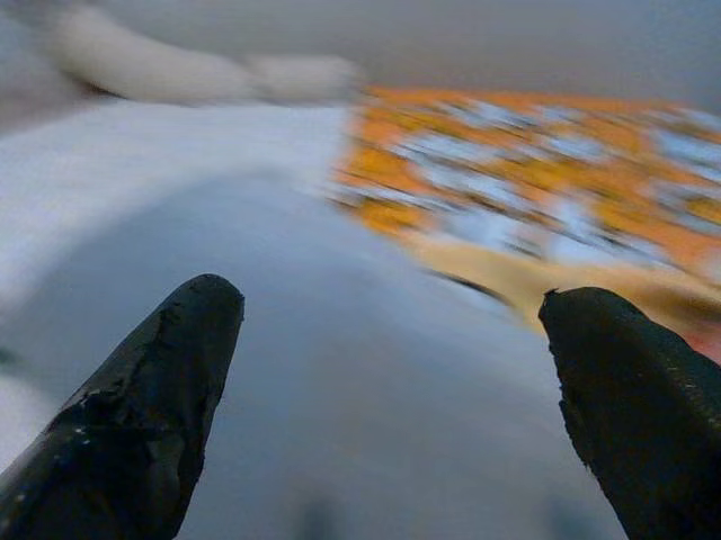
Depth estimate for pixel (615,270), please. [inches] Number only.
16.1
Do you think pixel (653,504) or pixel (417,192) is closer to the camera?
pixel (653,504)
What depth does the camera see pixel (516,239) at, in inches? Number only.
21.3
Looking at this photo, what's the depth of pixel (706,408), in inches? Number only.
2.4
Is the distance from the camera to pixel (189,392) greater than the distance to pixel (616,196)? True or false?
false
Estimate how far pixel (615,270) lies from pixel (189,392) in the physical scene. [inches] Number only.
16.7
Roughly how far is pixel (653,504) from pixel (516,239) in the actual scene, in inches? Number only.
19.8
